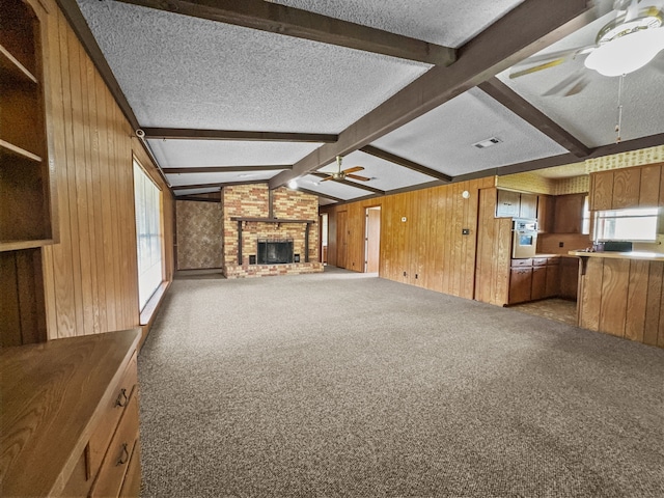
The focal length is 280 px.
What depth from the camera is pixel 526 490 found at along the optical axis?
1.32m

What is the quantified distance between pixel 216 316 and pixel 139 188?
1.98 metres

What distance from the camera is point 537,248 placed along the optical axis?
19.6ft

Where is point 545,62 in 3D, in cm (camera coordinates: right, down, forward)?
(141, -123, 185)

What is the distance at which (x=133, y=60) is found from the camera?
78.9 inches

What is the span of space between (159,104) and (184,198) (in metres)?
6.34

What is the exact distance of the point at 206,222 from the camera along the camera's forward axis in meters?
8.68

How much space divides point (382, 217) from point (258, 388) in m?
6.22

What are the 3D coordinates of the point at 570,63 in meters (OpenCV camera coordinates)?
(1.98, -1.54, 2.32)

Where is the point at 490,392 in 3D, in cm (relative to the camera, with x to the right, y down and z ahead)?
(118, 107, 209)

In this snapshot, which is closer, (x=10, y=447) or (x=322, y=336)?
(x=10, y=447)

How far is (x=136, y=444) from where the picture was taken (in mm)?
1168

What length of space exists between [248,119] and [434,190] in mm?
4238

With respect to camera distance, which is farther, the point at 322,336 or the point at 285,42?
the point at 322,336

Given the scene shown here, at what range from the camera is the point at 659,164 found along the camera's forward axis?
321 cm

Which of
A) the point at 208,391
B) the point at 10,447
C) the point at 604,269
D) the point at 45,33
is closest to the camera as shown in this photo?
the point at 10,447

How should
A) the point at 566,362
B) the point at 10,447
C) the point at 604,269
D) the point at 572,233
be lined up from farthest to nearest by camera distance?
the point at 572,233 > the point at 604,269 > the point at 566,362 > the point at 10,447

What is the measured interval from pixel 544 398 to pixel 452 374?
2.02ft

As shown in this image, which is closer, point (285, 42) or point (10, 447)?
point (10, 447)

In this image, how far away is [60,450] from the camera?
0.58 metres

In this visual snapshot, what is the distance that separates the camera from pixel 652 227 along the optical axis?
3.66 meters

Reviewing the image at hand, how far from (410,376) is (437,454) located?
0.81 metres

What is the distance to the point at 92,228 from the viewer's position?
178 cm
